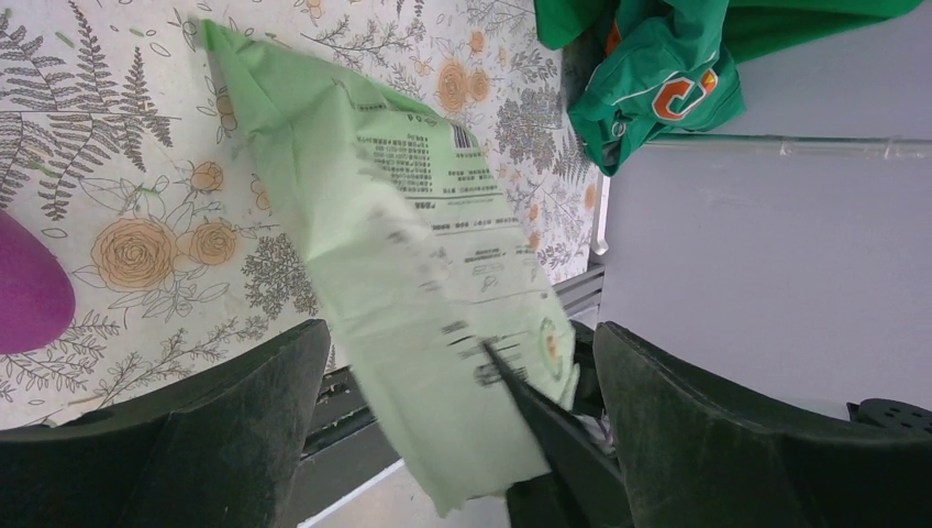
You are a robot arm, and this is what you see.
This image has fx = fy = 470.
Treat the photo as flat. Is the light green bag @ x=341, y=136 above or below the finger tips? In the photo, the light green bag @ x=341, y=136 is above the finger tips.
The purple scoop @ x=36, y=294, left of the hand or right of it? Left for the purple scoop @ x=36, y=294.
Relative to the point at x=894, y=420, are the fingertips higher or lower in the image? The fingertips are higher in the image.
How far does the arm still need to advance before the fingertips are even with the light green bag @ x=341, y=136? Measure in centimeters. 14.2 centimeters or so.
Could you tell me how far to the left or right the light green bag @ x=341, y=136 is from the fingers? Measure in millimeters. From here, 68 millimeters to the left.
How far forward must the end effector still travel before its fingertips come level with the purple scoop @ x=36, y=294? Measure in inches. Looks like 1.7 inches.
